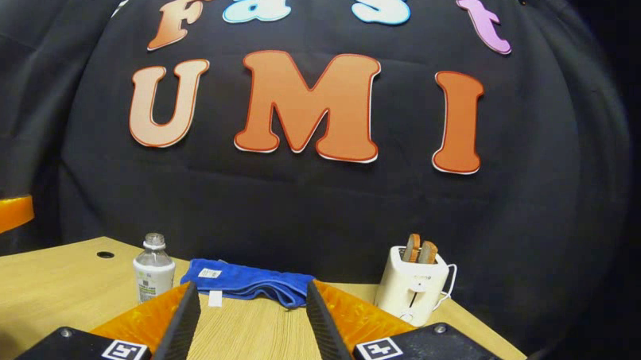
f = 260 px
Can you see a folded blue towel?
Yep.
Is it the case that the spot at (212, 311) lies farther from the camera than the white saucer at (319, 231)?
There isn't a white saucer in this view.
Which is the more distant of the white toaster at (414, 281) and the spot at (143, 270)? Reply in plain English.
Depth comparison of the white toaster at (414, 281) and the spot at (143, 270): the farther is the white toaster at (414, 281).
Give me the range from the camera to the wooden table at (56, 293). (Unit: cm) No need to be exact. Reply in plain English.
The range from the camera to the wooden table at (56, 293) is 24 cm.
